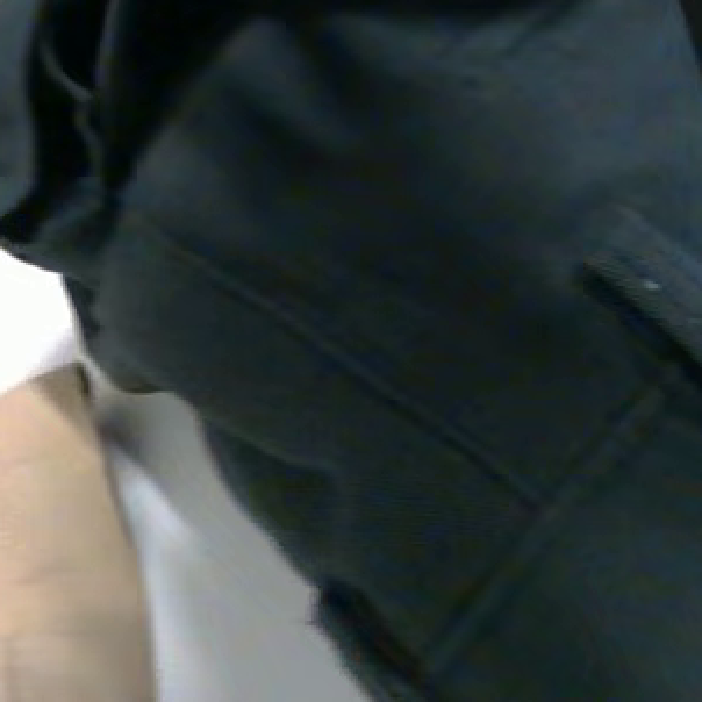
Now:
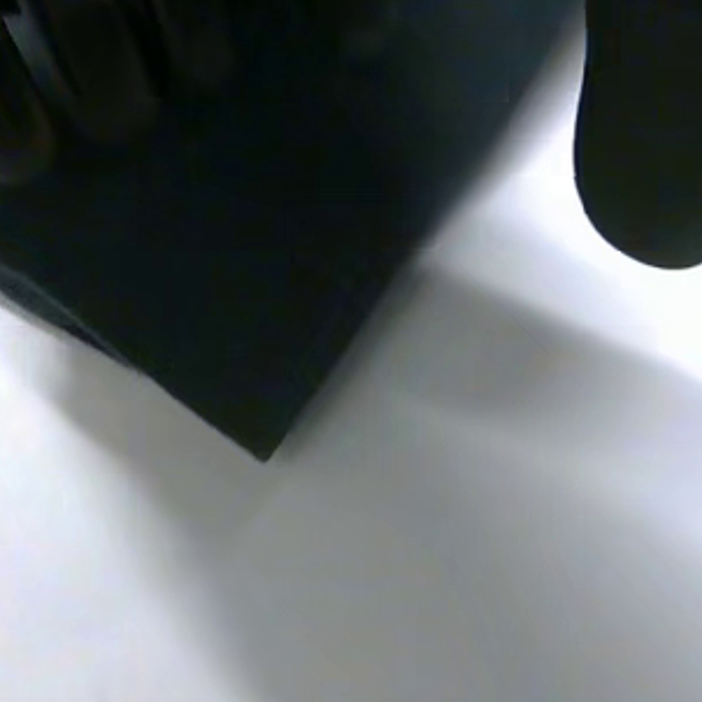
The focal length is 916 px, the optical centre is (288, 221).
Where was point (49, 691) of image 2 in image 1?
out of view
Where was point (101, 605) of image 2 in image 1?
out of view
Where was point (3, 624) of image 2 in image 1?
out of view
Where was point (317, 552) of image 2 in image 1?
out of view
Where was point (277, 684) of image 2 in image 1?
out of view
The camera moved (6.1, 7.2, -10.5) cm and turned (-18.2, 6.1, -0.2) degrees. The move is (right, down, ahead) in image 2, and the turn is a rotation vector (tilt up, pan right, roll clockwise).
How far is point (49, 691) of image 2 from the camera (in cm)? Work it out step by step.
Match in image 1: out of view, so can't triangulate
Depth ≈ 15.7 cm
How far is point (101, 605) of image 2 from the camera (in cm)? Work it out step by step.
Match in image 1: out of view, so can't triangulate
Depth ≈ 16.4 cm
